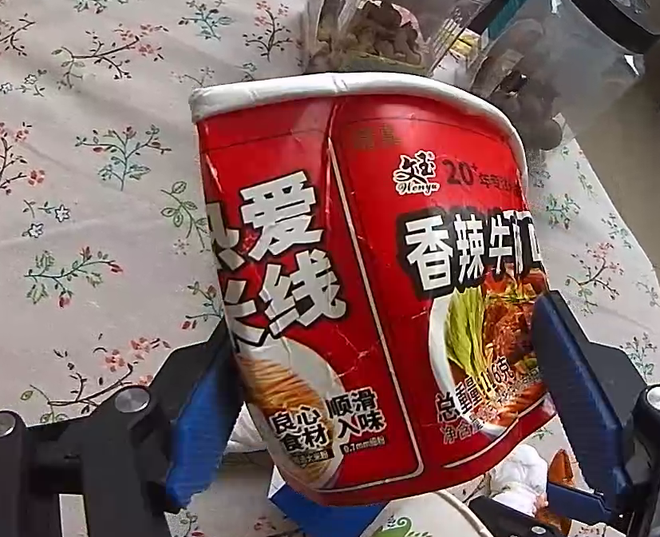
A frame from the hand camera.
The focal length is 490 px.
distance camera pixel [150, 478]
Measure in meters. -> around 0.071 meters
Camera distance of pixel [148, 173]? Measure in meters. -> around 0.269 meters
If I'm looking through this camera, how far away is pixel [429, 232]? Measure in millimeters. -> around 98 millimeters
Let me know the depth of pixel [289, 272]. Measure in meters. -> around 0.095 meters
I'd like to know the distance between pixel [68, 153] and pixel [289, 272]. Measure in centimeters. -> around 22.6 centimeters
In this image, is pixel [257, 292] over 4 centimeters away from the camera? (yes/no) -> yes
